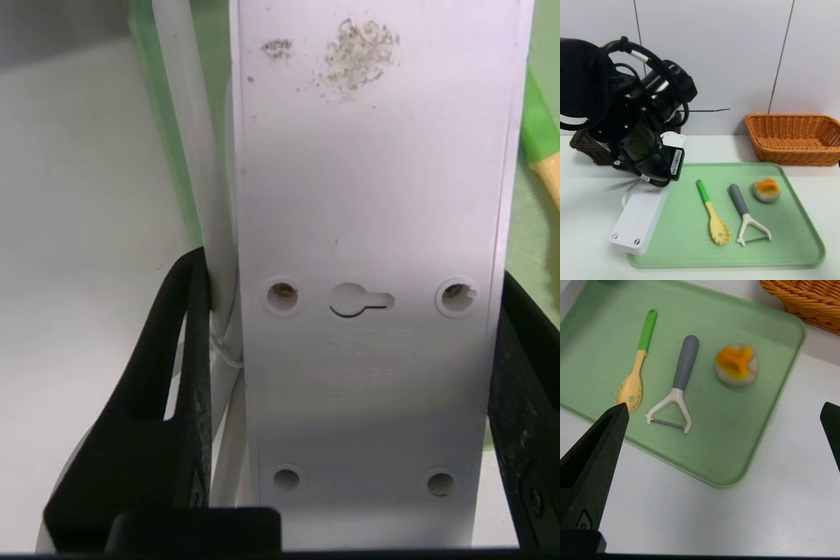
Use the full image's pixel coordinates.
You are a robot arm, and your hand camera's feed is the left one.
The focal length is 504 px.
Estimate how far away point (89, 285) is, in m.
0.250
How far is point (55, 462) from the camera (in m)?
0.270
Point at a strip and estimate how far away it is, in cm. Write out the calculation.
Pixel: (367, 194)
Edge pixels: (238, 273), (503, 273)
Span in the image = 503 - 238 = 265 px
Actual span: about 5.3 cm
Distance = focal length * actual span / span in the image = 504 * 5.3 / 265 = 10.1 cm
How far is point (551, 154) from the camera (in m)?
0.212
